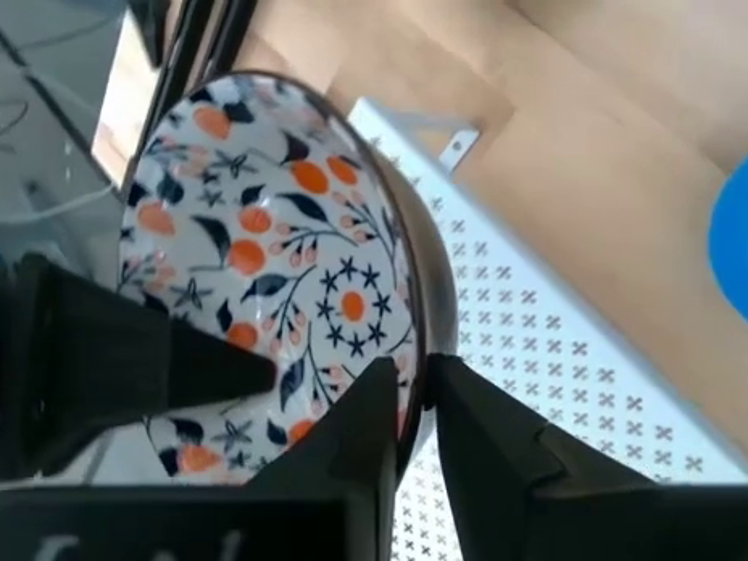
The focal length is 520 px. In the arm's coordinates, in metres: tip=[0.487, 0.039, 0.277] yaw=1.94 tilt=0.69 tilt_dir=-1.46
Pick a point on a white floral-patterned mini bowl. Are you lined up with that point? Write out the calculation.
White floral-patterned mini bowl: pixel (266, 257)
Where the gripper would land if lowered straight down: (671, 258)
Offset right in the image ≈ -0.081 m
Offset up in the image ≈ 0.020 m
Image right, in the arm's axes = (cos(yaw), sin(yaw)) = (cos(1.94), sin(1.94)) = (-0.361, 0.933)
Image up, in the arm's axes = (-sin(yaw), cos(yaw)) = (-0.933, -0.361)
Move = offset right × image right + offset up × image up = -0.081 × (-0.361, 0.933) + 0.020 × (-0.933, -0.361) = (0.011, -0.083) m
New position = tip + move = (0.487, 0.039) + (0.011, -0.083) = (0.498, -0.044) m
Length of the move = √(0.011² + (-0.083)²) = 0.084 m
Lined up (within 0.02 m)? 0.084 ≥ 0.02, so no
